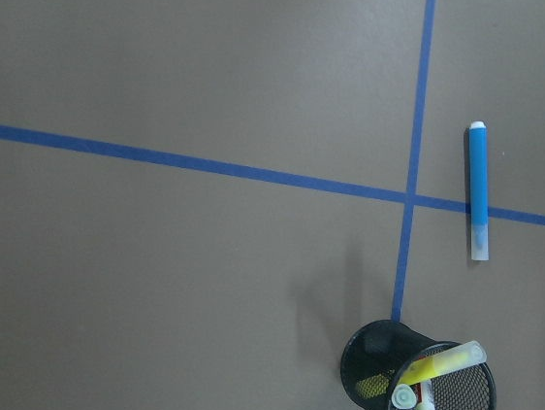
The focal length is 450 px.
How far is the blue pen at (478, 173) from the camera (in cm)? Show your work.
Physical size ≈ 13.1 cm
Endpoints: (477, 121), (480, 259)
Size in pixels = √((480 − 477)² + (259 − 121)²) = 138 px
Distance = focal length × physical size ÷ size in pixels = 450 × 13.1 ÷ 138 = 42.7 cm
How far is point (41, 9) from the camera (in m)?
0.333
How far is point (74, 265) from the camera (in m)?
0.338
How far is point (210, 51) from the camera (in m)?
0.368
